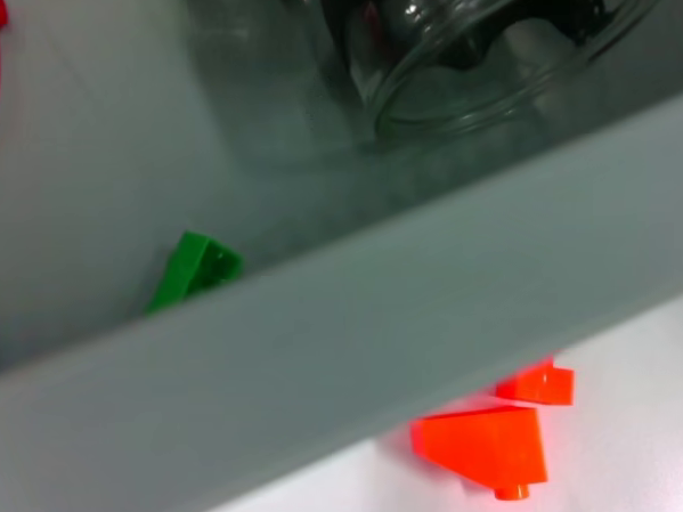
distance camera to the spot at pixel (x=463, y=417)	18 cm
the spot at pixel (x=619, y=17) distance from viewpoint	18 cm
distance camera to the spot at pixel (x=428, y=449)	18 cm
viewer distance to the spot at pixel (x=165, y=14)	20 cm
measured distance the spot at pixel (x=390, y=137) to the spot at pixel (x=463, y=417)	8 cm
direct distance the spot at pixel (x=428, y=449)–the spot at pixel (x=22, y=50)	15 cm
distance from the spot at pixel (x=619, y=17) to the spot at pixel (x=116, y=169)	14 cm
depth at the spot at pixel (x=390, y=137)	20 cm
